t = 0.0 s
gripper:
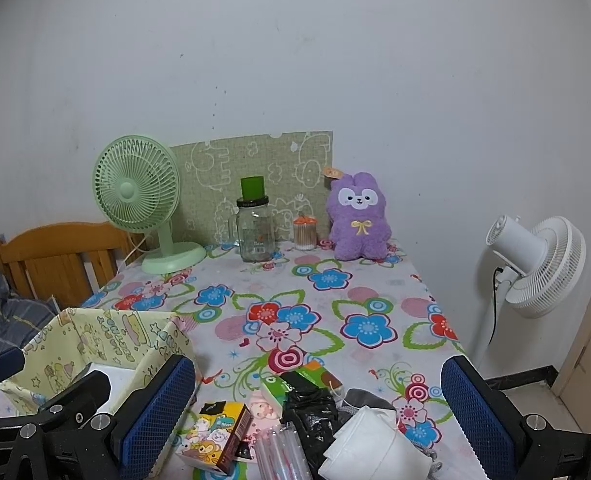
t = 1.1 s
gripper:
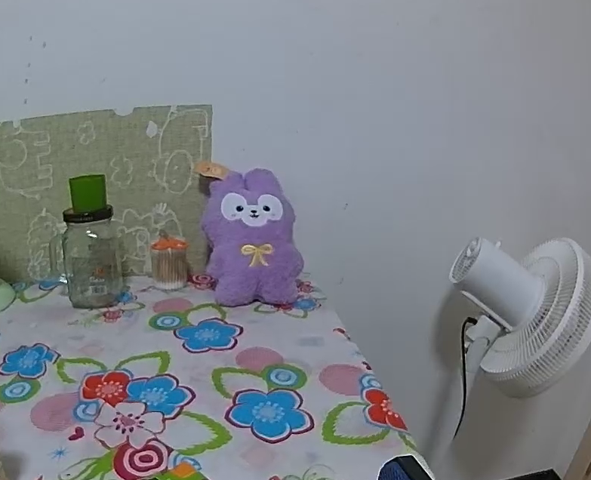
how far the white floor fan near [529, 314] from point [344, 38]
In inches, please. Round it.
21 inches.
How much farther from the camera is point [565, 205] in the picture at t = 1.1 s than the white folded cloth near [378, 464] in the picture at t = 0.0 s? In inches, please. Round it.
30 inches.
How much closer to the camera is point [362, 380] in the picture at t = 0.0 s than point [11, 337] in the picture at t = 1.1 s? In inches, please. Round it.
8 inches.
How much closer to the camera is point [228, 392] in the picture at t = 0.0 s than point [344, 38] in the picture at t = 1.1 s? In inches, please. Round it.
17 inches.
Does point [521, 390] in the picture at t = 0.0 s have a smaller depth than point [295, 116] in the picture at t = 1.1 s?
No.
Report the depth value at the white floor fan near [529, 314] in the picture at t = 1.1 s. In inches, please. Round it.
28 inches.
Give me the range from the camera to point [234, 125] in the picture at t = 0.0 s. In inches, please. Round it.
28 inches.
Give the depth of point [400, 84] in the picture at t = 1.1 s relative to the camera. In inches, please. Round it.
31 inches.
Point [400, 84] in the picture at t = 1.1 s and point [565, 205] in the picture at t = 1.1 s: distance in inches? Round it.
19 inches.
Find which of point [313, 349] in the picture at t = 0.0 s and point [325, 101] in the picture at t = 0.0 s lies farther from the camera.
Point [325, 101] in the picture at t = 0.0 s.
